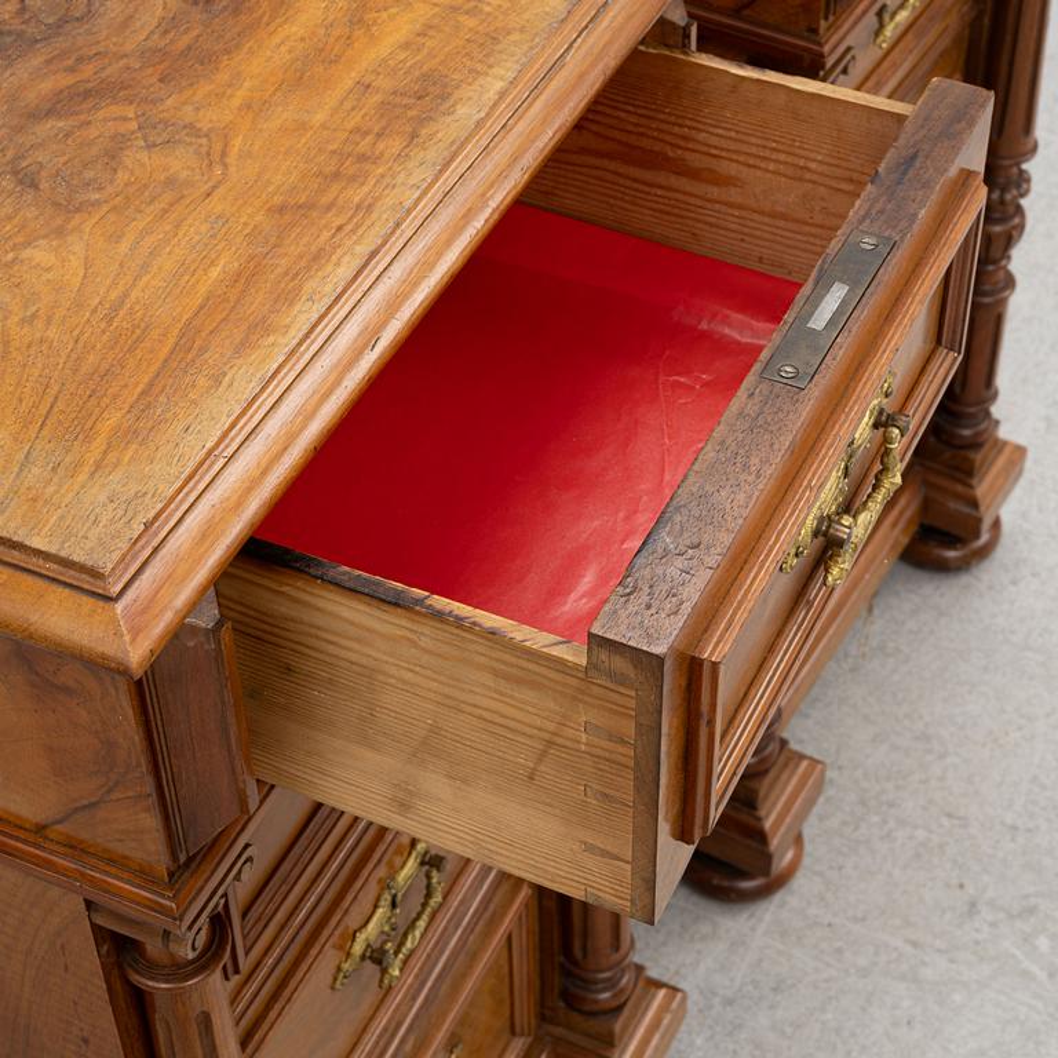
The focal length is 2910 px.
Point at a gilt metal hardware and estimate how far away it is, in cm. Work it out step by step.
Location: (838, 493)
Edge pixels: (824, 579), (890, 375)
Apparent size = √((890 − 824)² + (579 − 375)²) = 214 px
Physical size ≈ 9.2 cm
Distance = focal length × physical size / apparent size = 2910 × 9.2 / 214 = 125.1 cm
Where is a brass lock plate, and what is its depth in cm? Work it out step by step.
Location: (828, 309)
Edge pixels: (780, 380), (878, 234)
Apparent size = √((878 − 780)² + (380 − 234)²) = 176 px
Physical size ≈ 7.2 cm
Distance = focal length × physical size / apparent size = 2910 × 7.2 / 176 = 119.0 cm
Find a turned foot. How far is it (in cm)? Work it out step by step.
Location: (759, 824)
Edge pixels: (722, 898), (796, 751)
Apparent size = √((796 − 722)² + (898 − 751)²) = 165 px
Physical size ≈ 10.6 cm
Distance = focal length × physical size / apparent size = 2910 × 10.6 / 165 = 186.9 cm
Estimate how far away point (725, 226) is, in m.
1.426
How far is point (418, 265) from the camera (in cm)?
115.4
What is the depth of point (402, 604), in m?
1.105
